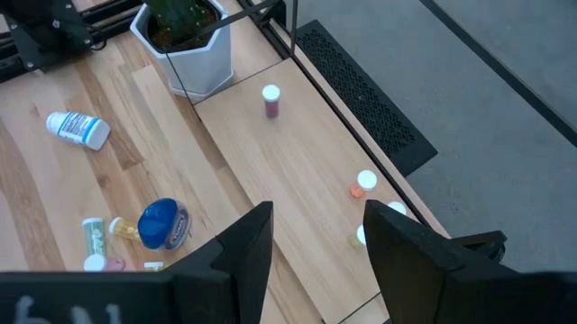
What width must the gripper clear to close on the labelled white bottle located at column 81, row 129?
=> 4.9 cm
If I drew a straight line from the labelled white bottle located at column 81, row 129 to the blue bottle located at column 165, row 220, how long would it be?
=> 24.3 cm
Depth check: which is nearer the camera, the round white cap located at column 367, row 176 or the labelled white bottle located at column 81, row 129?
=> the round white cap
